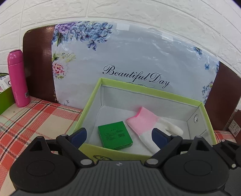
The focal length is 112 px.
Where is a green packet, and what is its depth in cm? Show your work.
Position in the image: (115, 135)
Endpoints: (101, 140), (128, 132)
Size in the image = √((128 - 101)² + (140 - 132)²) = 28 px
True size ≈ 6.1 cm
Depth = focal length · true size / size in the image = 112 · 6.1 / 28 = 24.4 cm
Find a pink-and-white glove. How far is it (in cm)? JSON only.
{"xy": [148, 125], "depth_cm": 27.1}
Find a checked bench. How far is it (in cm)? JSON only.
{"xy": [30, 120], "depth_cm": 24.4}
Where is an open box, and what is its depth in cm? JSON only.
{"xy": [147, 91], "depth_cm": 27.2}
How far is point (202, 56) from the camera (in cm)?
21.9
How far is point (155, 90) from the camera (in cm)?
26.7
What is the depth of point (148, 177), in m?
0.046
